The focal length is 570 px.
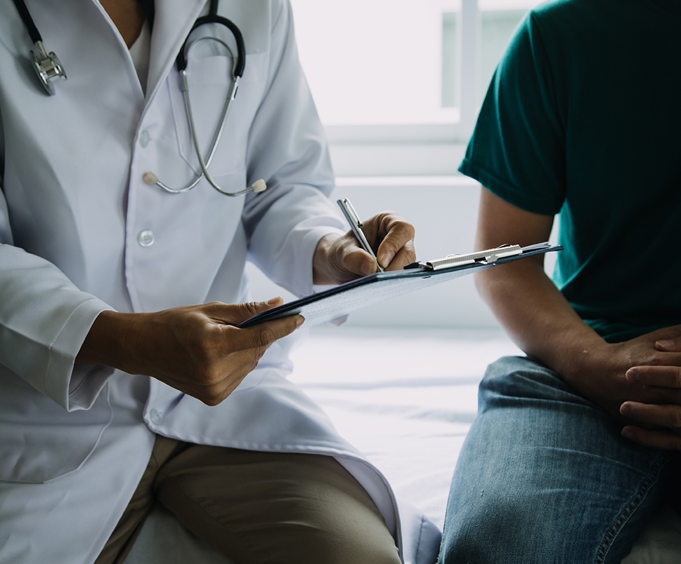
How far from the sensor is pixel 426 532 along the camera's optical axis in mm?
910

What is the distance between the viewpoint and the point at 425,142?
6.97 ft

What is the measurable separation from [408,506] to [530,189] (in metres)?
0.60

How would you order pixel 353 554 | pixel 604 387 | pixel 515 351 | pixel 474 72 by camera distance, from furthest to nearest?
pixel 474 72 → pixel 515 351 → pixel 604 387 → pixel 353 554

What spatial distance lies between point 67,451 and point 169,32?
619mm

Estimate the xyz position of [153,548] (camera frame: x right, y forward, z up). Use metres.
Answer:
(-0.26, 0.79, -0.37)

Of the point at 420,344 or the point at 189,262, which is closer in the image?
the point at 189,262

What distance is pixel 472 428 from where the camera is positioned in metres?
0.96

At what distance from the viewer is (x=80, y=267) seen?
0.80 metres

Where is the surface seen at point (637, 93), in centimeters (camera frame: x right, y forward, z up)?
(51, 97, 32)

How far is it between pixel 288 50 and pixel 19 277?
607 millimetres

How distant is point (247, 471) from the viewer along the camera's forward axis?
0.84m

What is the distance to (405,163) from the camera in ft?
6.79

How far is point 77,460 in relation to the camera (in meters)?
0.77

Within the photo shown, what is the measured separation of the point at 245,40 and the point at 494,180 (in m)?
0.51

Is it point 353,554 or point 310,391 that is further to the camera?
point 310,391

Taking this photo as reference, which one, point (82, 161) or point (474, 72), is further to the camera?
point (474, 72)

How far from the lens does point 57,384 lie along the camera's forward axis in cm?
70

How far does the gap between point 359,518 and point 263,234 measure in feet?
1.71

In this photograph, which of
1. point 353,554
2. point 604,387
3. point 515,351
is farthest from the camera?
point 515,351

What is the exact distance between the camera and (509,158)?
105 cm

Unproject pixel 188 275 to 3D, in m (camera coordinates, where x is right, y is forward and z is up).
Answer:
(-0.24, 0.91, 0.01)

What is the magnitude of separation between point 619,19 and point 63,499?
1139 mm
